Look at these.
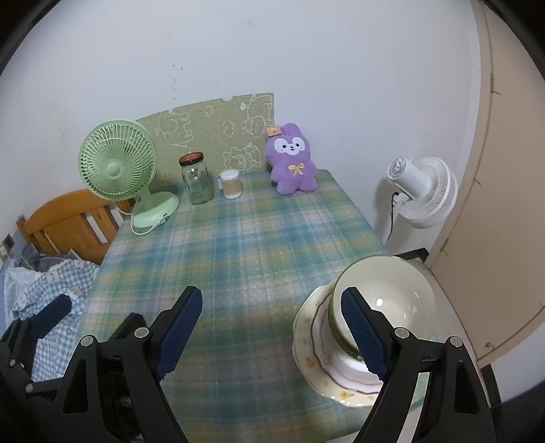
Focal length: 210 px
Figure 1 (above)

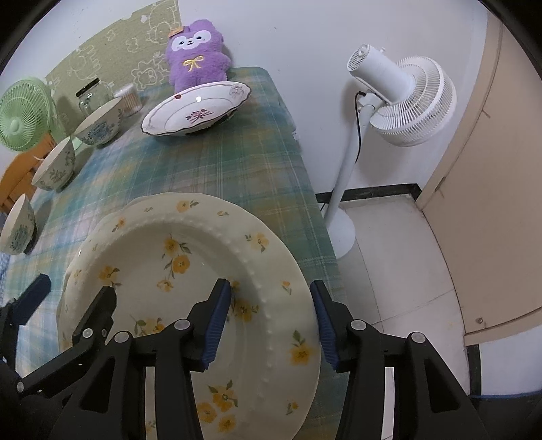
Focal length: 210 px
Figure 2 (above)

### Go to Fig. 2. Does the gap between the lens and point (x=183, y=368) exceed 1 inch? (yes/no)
yes

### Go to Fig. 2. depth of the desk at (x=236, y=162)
Its depth is about 8.5 inches.

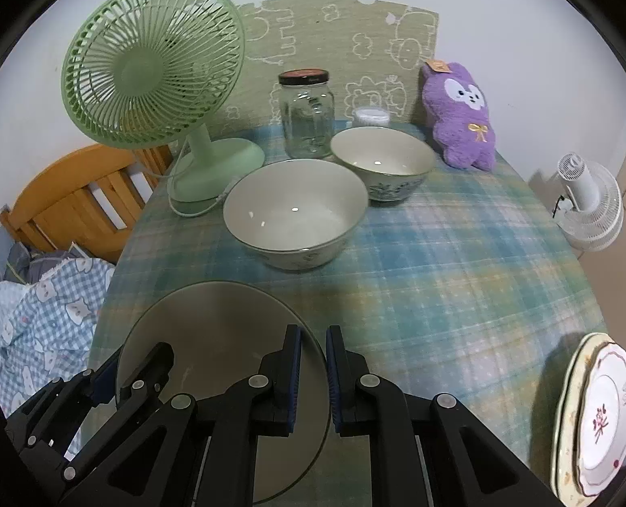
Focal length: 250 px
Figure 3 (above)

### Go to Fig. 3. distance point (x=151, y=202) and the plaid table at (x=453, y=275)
About 17.4 inches.

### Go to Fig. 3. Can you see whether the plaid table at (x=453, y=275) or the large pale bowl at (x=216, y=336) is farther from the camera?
The plaid table is more distant.

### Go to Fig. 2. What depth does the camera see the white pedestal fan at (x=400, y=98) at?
The camera is 13.5 inches from the white pedestal fan at (x=400, y=98).

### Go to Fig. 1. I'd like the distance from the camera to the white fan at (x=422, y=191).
Roughly 23.0 inches from the viewpoint.

